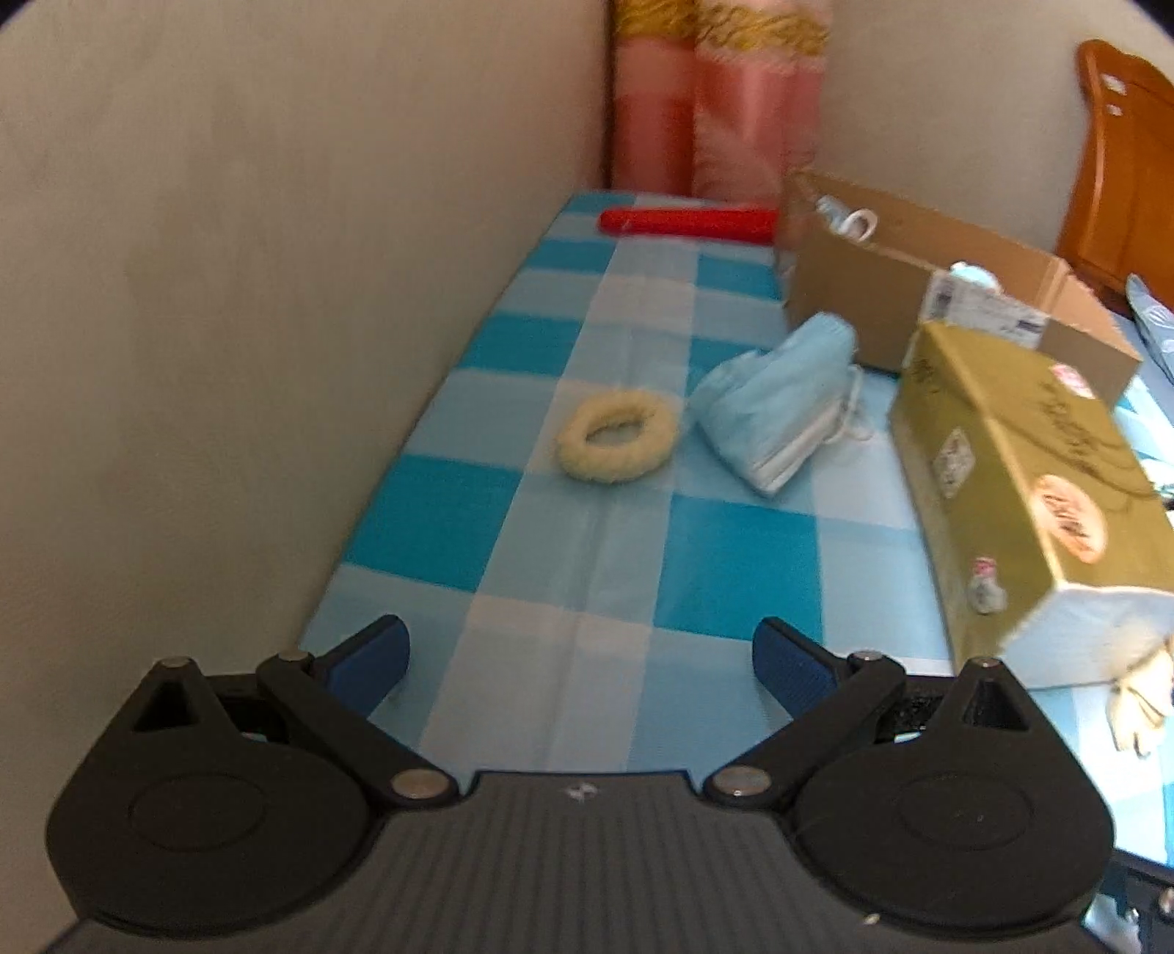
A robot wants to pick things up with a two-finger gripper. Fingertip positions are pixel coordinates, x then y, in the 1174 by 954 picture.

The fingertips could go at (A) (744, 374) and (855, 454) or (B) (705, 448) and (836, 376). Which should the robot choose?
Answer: A

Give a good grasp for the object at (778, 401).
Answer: [[691, 375], [853, 470]]

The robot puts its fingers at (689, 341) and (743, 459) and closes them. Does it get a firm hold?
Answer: No

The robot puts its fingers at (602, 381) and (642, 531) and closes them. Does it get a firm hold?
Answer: Yes

